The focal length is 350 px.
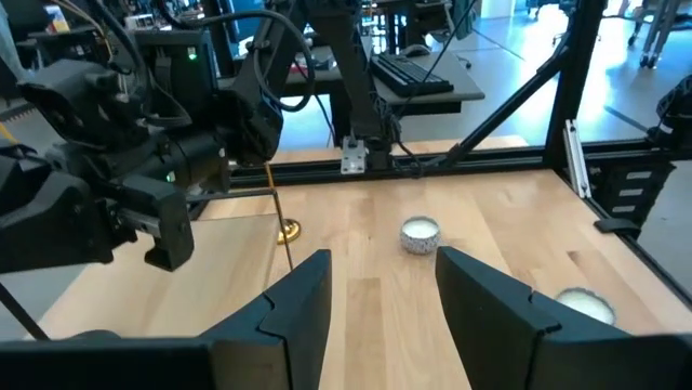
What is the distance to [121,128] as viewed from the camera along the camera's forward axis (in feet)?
0.752

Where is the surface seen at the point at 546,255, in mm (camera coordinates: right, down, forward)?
(296, 84, 521)

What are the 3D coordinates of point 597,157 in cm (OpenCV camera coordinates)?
(51.6, -8.5, 72.1)

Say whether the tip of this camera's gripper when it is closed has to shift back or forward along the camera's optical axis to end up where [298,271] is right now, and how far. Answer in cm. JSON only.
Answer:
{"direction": "back", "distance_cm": 2.2}

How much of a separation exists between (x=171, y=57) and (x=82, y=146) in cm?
9.1

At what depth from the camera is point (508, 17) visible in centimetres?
501.9

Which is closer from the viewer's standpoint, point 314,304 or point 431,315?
point 314,304

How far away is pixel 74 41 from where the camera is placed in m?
3.669

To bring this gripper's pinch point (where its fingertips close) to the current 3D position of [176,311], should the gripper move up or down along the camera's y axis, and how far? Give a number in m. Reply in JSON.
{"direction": "down", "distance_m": 0.077}

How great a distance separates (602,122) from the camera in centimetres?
275.9

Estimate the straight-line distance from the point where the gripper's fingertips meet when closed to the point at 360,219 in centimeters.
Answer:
52.9

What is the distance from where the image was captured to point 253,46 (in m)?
0.380

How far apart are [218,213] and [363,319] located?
1.267 feet

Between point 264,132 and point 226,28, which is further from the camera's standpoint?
point 226,28

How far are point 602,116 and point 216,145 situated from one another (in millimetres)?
3431

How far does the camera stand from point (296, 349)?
0.212ft

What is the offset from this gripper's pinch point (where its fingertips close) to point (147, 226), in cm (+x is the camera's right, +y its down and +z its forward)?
(-13.0, -0.2, 9.7)

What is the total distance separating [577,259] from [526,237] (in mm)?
76

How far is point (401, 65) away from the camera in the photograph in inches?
45.50

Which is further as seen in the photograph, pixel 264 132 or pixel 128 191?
pixel 264 132

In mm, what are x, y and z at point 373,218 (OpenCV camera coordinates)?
(45, 36, 638)

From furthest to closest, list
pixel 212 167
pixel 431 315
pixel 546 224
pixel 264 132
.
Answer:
1. pixel 546 224
2. pixel 431 315
3. pixel 264 132
4. pixel 212 167

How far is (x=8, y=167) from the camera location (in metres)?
0.213

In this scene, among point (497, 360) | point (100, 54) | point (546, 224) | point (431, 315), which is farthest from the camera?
point (100, 54)

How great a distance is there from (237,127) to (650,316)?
522 millimetres

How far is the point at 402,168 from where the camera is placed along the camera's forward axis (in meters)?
0.748

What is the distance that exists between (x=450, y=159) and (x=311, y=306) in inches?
27.68
